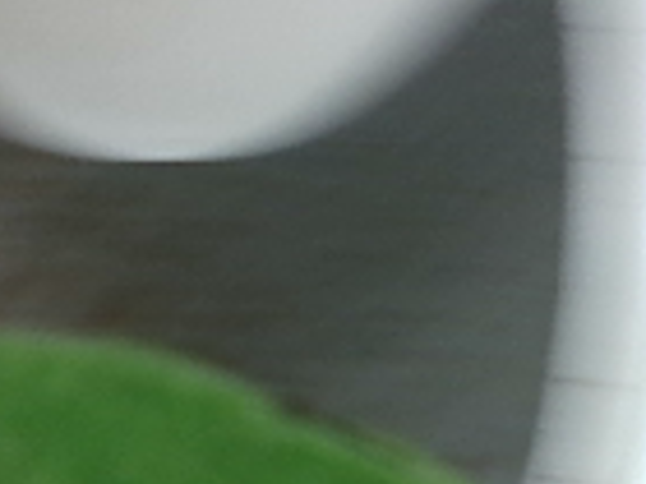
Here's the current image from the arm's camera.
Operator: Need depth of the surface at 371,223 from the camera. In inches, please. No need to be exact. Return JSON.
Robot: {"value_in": 6}
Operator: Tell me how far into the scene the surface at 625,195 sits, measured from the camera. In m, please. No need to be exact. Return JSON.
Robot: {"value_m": 0.17}
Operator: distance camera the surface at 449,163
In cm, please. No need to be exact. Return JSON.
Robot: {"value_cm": 17}
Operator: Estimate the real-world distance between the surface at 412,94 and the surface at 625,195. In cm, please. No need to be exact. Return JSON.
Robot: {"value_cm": 3}
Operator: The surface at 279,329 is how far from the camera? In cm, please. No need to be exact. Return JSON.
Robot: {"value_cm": 16}
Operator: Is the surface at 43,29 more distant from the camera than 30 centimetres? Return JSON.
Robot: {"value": false}
